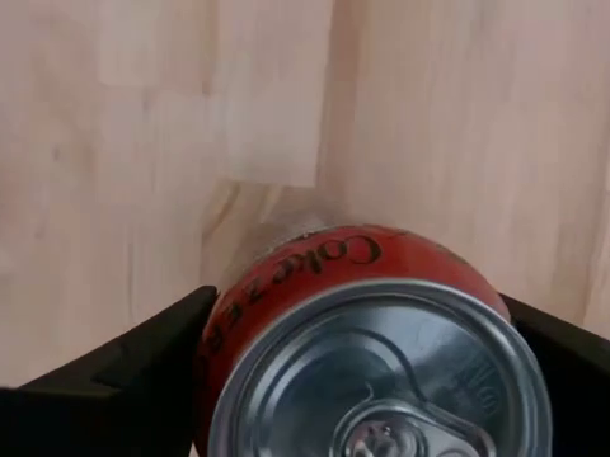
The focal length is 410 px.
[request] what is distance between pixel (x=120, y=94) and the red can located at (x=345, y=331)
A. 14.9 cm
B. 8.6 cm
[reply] A.
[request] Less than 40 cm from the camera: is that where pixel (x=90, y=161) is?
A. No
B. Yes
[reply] B.
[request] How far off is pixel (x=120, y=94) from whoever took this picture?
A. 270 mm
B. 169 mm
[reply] B.
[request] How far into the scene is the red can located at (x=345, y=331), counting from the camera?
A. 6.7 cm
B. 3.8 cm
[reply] A.
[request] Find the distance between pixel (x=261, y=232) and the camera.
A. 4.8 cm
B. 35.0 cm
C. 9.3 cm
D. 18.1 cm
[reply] D.
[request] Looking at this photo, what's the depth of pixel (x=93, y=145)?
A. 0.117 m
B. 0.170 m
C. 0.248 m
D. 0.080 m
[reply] B.
